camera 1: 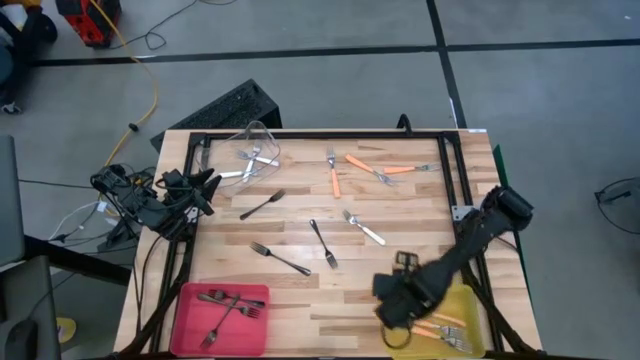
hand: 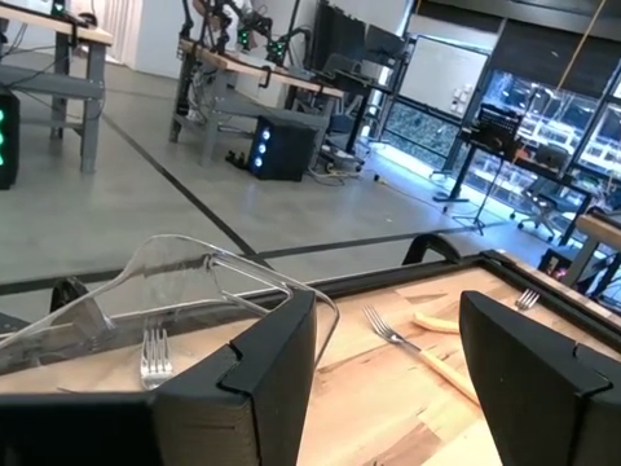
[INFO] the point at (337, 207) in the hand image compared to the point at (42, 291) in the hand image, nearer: The point at (42, 291) in the hand image
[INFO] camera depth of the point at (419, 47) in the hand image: 4.71 m
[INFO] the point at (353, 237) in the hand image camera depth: 2.69 m
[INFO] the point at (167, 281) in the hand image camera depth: 0.39 m
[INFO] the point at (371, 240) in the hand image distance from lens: 2.75 m
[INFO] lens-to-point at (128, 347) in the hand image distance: 0.38 m
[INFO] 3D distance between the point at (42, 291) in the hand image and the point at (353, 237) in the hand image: 1.68 m
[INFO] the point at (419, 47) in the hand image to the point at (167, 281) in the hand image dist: 5.03 m
